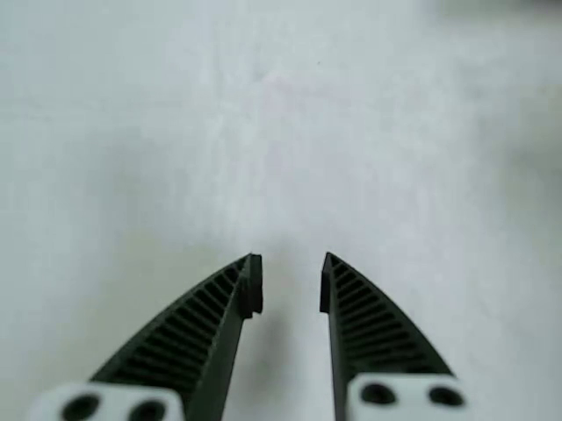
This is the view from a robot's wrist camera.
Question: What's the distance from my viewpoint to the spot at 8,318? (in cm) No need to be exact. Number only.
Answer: 18

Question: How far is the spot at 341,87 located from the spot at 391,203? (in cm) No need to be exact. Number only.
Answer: 6

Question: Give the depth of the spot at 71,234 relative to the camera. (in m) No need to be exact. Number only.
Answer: 0.19

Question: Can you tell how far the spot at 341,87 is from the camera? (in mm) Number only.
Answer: 180

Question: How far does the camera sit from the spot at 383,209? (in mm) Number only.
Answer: 158

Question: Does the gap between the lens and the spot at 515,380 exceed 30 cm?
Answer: no

